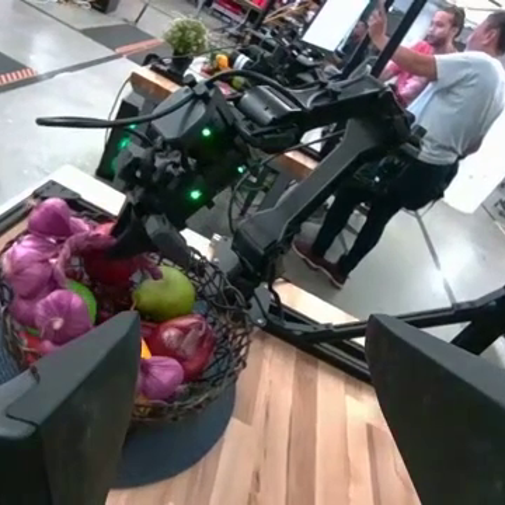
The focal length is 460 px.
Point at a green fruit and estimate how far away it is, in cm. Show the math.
Pixel: (167, 295)
Edges: (150, 279), (180, 314)
Apparent size = √((180 − 150)² + (314 − 279)²) = 46 px
True size ≈ 6.0 cm
Depth = focal length × true size ÷ apparent size = 460 × 6.0 ÷ 46 = 60.0 cm
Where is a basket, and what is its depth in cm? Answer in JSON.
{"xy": [220, 306], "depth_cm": 62.8}
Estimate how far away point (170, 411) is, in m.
0.460
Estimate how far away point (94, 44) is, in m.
4.359
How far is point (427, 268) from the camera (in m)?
3.567
